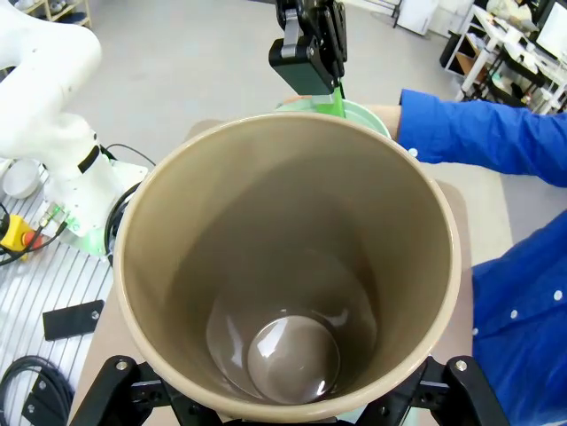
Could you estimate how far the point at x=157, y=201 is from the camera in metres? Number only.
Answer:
0.10
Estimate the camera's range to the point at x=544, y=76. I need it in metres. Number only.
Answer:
1.62
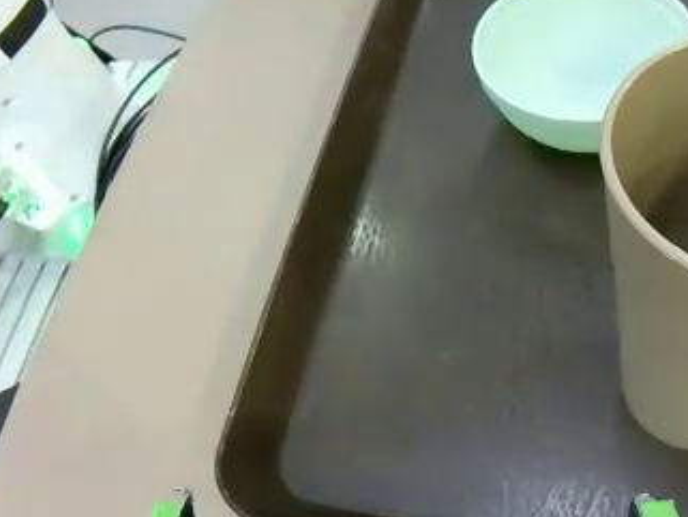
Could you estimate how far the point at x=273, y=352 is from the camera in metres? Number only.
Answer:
0.36
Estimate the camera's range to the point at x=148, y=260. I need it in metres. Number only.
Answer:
0.45
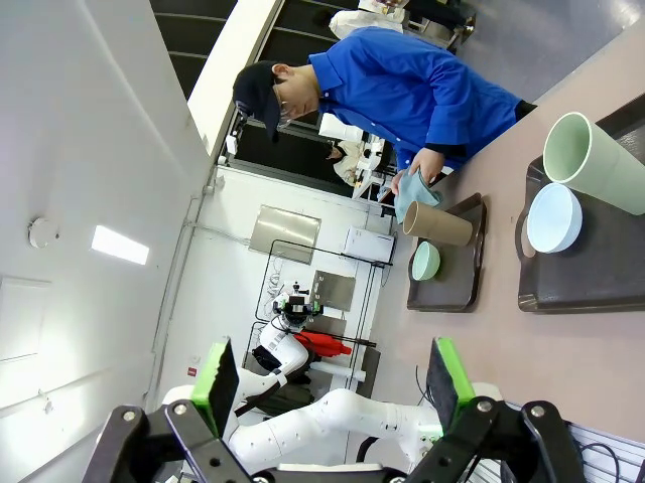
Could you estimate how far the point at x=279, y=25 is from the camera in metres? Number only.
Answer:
4.22
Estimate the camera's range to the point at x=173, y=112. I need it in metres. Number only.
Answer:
2.62
